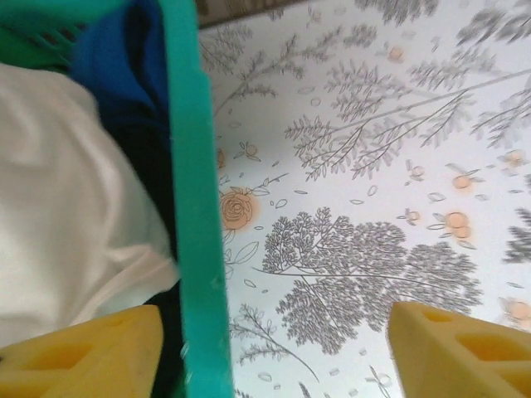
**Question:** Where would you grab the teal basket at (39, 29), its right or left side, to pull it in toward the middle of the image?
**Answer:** right

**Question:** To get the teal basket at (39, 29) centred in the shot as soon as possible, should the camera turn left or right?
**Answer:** left

